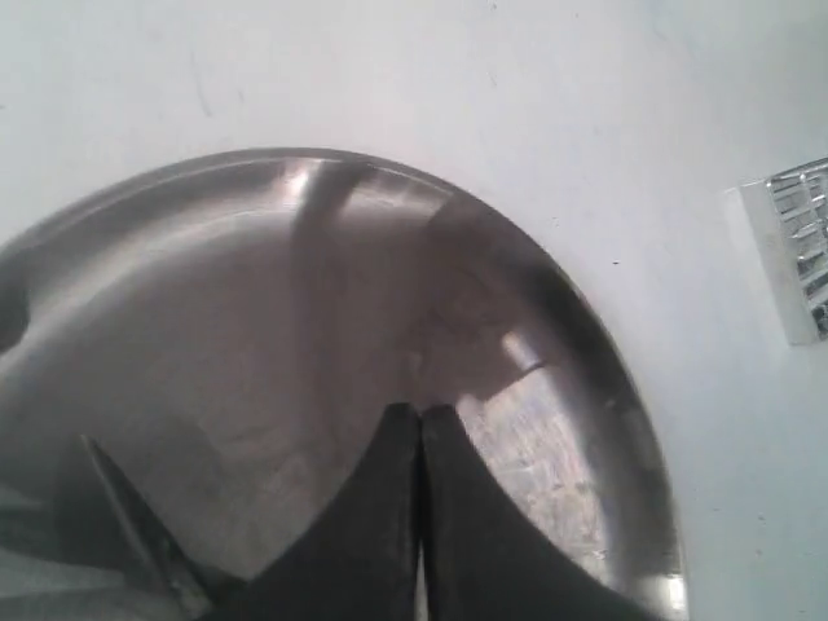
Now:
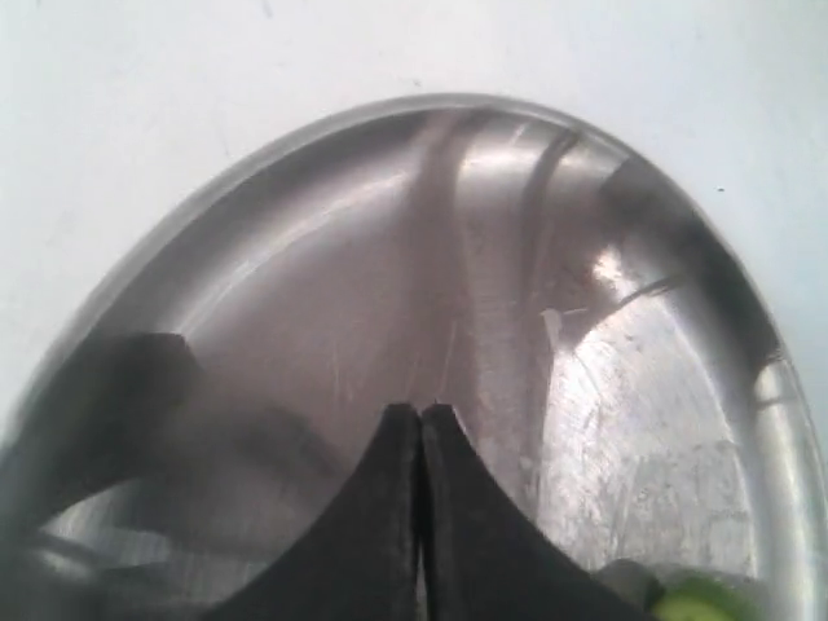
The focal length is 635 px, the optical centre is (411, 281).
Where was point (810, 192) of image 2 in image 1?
[689, 270]
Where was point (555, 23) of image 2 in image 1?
[465, 125]
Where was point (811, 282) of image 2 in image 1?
[687, 350]
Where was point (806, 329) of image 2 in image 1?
[681, 392]
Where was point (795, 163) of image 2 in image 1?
[676, 245]
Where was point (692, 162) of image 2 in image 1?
[583, 245]
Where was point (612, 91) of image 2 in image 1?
[514, 183]
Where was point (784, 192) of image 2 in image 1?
[665, 270]
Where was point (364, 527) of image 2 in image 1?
on the gripper
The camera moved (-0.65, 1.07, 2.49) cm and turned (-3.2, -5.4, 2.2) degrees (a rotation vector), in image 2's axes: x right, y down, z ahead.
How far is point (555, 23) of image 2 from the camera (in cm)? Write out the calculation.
Same point in image 1: (465, 125)
Lens distortion: small
Without the rotation = (465, 125) rotated by (3.2, 5.4, -2.2) degrees = (520, 81)
Parallax in y = 81 - 23 = 58 px
Pixels from centre = 81 - 281 = -200 px
Depth = (focal length * move down - pixels from centre * move ahead) / parallax = (635 * 1.07 - (-200) * 2.49) / 58 = (679.45 - (-498)) / 58 = 1177.45 / 58 = 20.3 cm
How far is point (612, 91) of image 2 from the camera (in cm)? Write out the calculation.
Same point in image 1: (514, 183)
Lens distortion: small
Without the rotation = (514, 183) rotated by (3.2, 5.4, -2.2) degrees = (573, 139)
Parallax in y = 139 - 91 = 48 px
Pixels from centre = 139 - 281 = -142 px
Depth = (focal length * move down - pixels from centre * move ahead) / parallax = (635 * 1.07 - (-142) * 2.49) / 48 = (679.45 - (-353.58)) / 48 = 1033.03 / 48 = 21.5 cm
